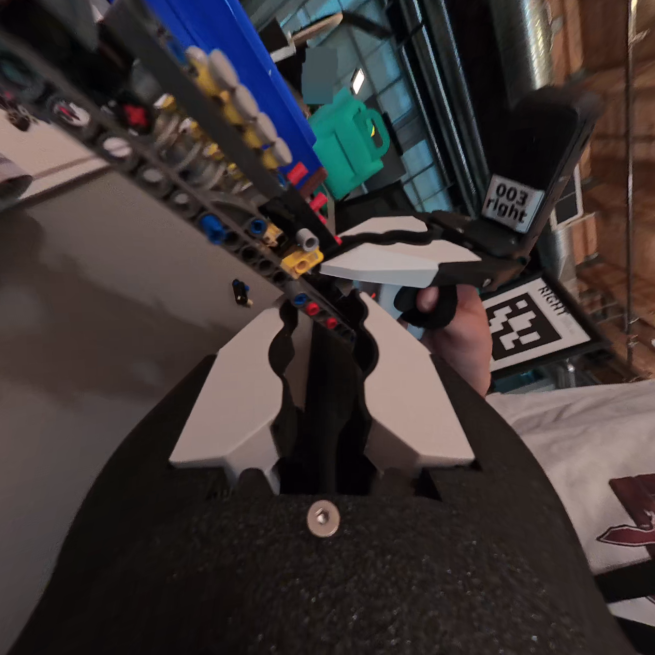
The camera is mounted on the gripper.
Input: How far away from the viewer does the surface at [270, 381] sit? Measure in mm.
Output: 84 millimeters
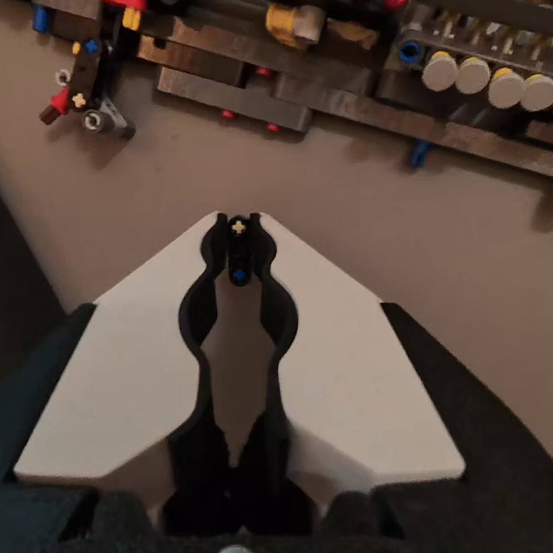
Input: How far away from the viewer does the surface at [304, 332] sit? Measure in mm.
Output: 89 millimeters
